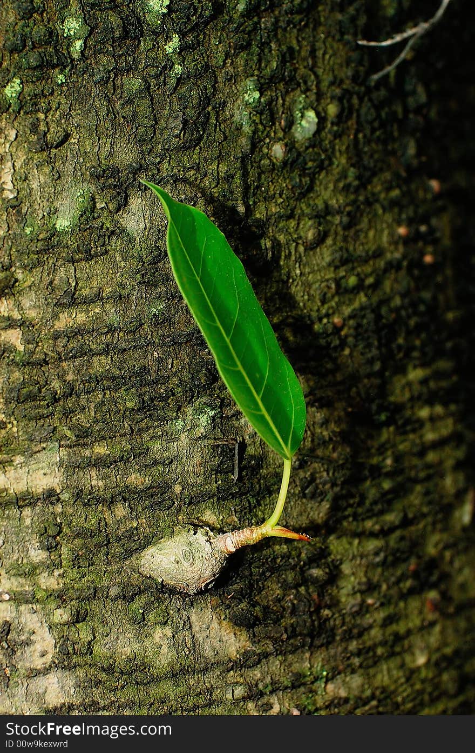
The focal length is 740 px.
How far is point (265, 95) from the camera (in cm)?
25.0
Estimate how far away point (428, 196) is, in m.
0.261
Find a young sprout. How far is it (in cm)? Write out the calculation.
Position in the image: (241, 377)
Opposite edges: (198, 211), (214, 581)
Size in the image = sqrt((214 - 198)**2 + (581 - 211)**2) = 370 px
Actual size ~ 12.3 cm
Depth = focal length * actual size / size in the image = 740 * 12.3 / 370 = 24.6 cm
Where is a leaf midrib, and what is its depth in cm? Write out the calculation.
Position in the image: (231, 348)
Opposite edges: (168, 212), (290, 456)
Size in the image = sqrt((290 - 168)**2 + (456 - 212)**2) = 273 px
Actual size ~ 9.1 cm
Depth = focal length * actual size / size in the image = 740 * 9.1 / 273 = 24.7 cm
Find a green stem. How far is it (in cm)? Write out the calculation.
Position in the image: (280, 497)
Opposite edges: (270, 528), (291, 459)
Size in the image = sqrt((291 - 270)**2 + (528 - 459)**2) = 72 px
Actual size ~ 2.5 cm
Depth = focal length * actual size / size in the image = 740 * 2.5 / 72 = 25.7 cm
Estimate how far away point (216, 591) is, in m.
0.259
